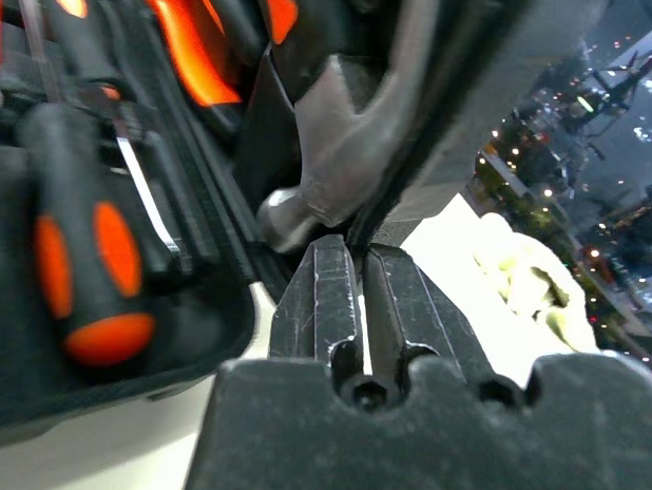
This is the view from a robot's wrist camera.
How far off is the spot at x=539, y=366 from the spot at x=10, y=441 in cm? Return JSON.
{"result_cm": 9.7}
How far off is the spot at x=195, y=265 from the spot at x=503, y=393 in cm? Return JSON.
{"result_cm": 10.4}
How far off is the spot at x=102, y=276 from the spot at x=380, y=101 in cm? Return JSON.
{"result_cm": 8.3}
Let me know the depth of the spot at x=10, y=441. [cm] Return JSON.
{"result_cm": 8.1}
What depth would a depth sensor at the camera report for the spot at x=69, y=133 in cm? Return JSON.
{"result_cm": 12.9}
